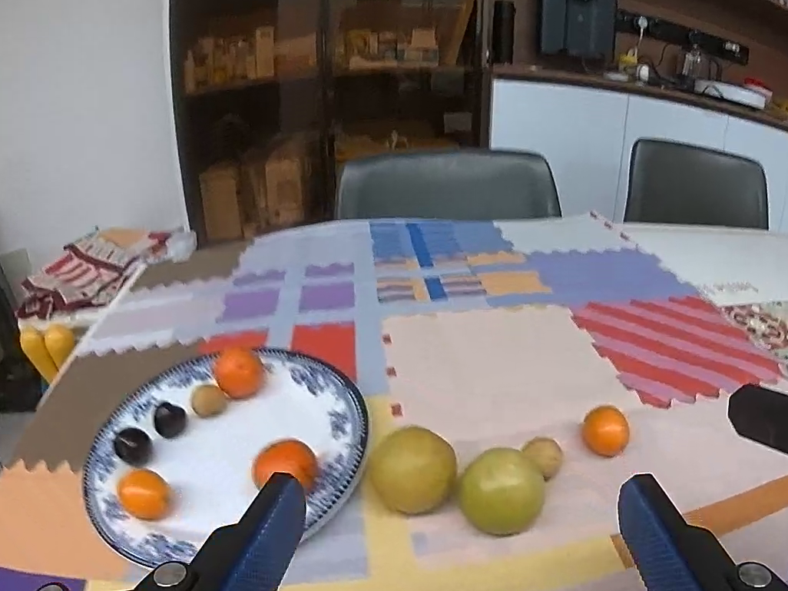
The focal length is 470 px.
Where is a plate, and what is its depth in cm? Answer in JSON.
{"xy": [306, 402], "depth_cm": 34.0}
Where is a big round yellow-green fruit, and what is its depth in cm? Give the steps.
Position in the image: (503, 485)
Edges: (471, 523), (532, 462)
Size in pixels = sqrt((532 - 471)**2 + (523 - 462)**2) = 86 px
Physical size ~ 4.7 cm
Depth = focal length * physical size / size in pixels = 470 * 4.7 / 86 = 25.7 cm
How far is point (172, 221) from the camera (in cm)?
139.5
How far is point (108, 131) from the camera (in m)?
1.14
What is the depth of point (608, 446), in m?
0.30
